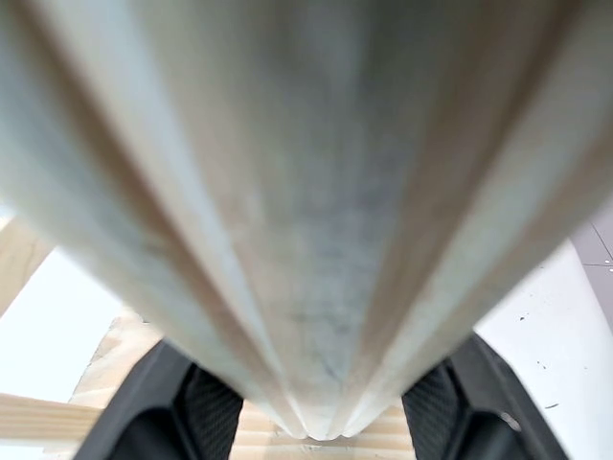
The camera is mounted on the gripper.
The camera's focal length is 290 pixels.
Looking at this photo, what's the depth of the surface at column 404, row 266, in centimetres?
About 4.9 cm from the camera.
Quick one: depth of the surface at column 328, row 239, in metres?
The camera is 0.045 m from the surface at column 328, row 239.
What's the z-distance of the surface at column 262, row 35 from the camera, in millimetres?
33 mm or so.
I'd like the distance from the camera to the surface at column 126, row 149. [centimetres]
Somewhere near 4.1 cm.
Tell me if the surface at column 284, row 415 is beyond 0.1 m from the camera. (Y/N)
N
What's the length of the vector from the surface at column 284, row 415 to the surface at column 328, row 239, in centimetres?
Best guess: 5.9 cm.
